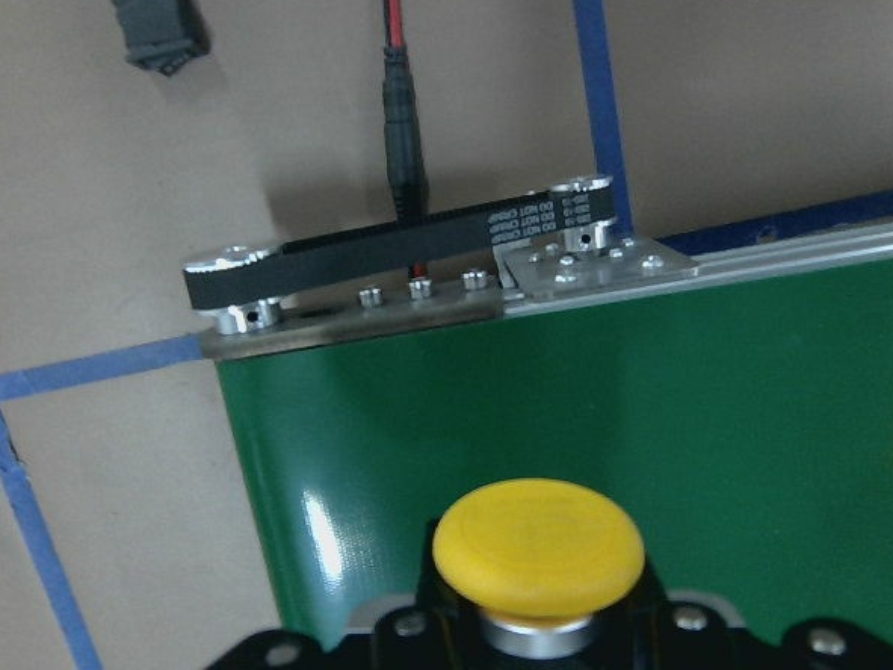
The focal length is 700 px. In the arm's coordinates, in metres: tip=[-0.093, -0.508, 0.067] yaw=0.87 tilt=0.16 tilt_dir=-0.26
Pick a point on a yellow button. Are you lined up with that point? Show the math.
Yellow button: at (531, 548)
Where the gripper would land: (493, 417)
Gap right in the image ≈ -0.003 m
Gap up in the image ≈ 0.021 m, ignoring height (the point only appears below the landing spot because of the viewpoint)
Image right, in the arm's axes = (cos(yaw), sin(yaw)) = (cos(0.87), sin(0.87)) = (0.645, 0.764)
Image up, in the arm's axes = (-sin(yaw), cos(yaw)) = (-0.764, 0.645)
Move = gap right · image right + gap up · image up = -0.003 · (0.645, 0.764) + 0.021 · (-0.764, 0.645) = (-0.018, 0.011) m
New position = tip + move = (-0.093, -0.508) + (-0.018, 0.011) = (-0.111, -0.497) m
Length of the move = √((-0.018)² + 0.011²) = 0.021 m
Lined up (within 0.02 m)? 0.021 ≥ 0.02, so no
